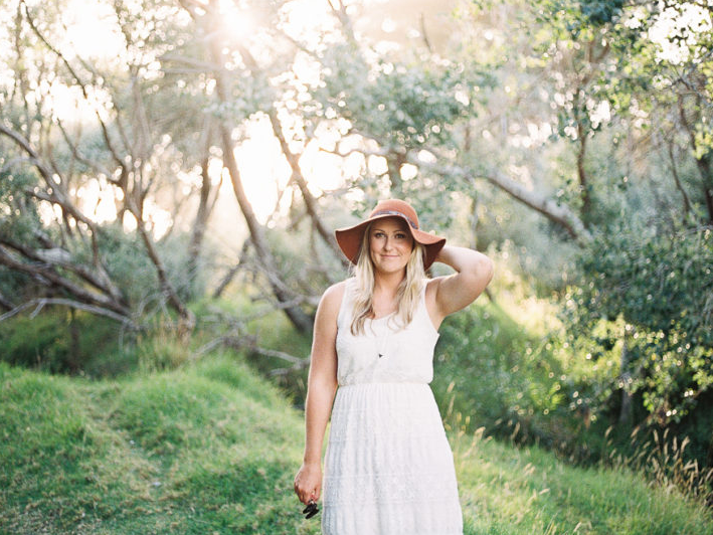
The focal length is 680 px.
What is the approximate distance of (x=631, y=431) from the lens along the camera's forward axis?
26.4 ft

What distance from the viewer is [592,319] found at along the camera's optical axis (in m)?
6.86

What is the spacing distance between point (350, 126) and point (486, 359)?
4302 millimetres

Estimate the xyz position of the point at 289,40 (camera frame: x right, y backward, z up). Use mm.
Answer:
(-754, -7601, 2537)

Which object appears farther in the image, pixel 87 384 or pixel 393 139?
pixel 87 384

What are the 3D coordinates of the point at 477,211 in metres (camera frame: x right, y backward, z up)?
(2.14, -12.11, 0.99)

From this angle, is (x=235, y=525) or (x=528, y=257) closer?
(x=235, y=525)

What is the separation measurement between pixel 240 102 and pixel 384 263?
3.89 metres

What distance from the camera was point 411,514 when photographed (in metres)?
2.77

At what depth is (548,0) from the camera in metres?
5.56

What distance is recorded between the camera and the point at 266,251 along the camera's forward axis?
10.3 meters

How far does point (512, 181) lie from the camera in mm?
9495

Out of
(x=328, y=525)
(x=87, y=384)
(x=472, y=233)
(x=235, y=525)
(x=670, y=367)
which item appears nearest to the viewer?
(x=328, y=525)

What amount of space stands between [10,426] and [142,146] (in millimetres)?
4362

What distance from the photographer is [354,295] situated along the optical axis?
9.98ft

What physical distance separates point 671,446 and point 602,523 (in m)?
2.46

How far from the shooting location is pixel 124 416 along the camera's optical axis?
6988 mm

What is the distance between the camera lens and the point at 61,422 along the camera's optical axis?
6295 millimetres

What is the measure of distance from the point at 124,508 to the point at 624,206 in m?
6.36

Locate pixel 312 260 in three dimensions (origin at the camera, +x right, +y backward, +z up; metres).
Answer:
(-0.75, -11.56, 0.11)

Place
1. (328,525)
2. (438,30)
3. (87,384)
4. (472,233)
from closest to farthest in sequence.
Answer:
(328,525)
(87,384)
(472,233)
(438,30)

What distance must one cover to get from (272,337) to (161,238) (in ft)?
12.9

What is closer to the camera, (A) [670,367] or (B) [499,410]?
(A) [670,367]
